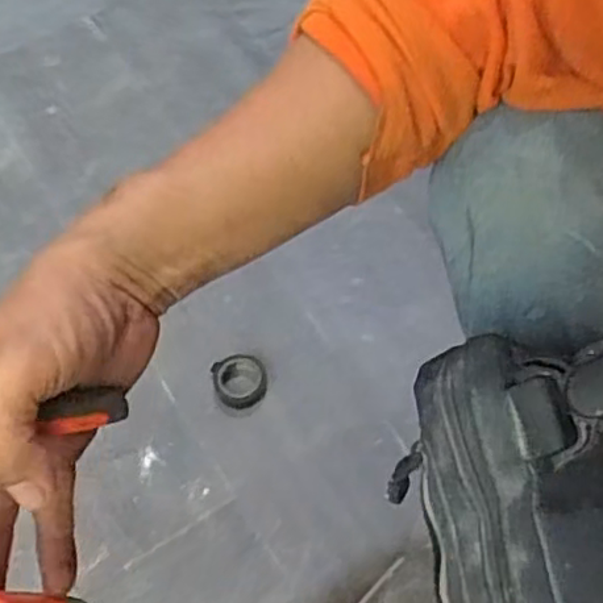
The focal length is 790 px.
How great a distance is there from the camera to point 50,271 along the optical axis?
327 mm

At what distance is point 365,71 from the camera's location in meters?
0.34

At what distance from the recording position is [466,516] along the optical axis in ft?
0.92

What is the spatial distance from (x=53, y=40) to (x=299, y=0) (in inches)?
11.52

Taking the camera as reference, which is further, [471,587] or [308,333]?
[308,333]

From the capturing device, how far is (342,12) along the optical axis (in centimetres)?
34.7

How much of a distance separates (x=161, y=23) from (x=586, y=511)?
849 mm

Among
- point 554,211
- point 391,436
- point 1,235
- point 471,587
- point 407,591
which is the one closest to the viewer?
point 471,587

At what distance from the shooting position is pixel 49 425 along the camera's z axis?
33.2cm

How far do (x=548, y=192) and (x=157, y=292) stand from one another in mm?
176

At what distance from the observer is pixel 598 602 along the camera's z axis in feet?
0.79

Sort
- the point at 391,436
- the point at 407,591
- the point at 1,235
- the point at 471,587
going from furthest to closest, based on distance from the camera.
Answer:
the point at 1,235 → the point at 391,436 → the point at 407,591 → the point at 471,587

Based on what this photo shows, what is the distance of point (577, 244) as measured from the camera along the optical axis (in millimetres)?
340

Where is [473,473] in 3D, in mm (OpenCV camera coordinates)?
(62, 62, 277)

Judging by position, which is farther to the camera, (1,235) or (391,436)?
(1,235)

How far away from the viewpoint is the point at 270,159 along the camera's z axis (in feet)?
1.14

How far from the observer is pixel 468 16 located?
0.34 m

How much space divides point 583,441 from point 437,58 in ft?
0.58

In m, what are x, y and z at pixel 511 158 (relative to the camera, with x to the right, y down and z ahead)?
(0.091, -0.062, 0.341)

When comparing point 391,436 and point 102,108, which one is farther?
point 102,108

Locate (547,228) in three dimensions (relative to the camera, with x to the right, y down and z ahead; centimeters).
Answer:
(10.7, -3.2, 34.0)

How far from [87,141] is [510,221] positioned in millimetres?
650

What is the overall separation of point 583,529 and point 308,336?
0.53 meters
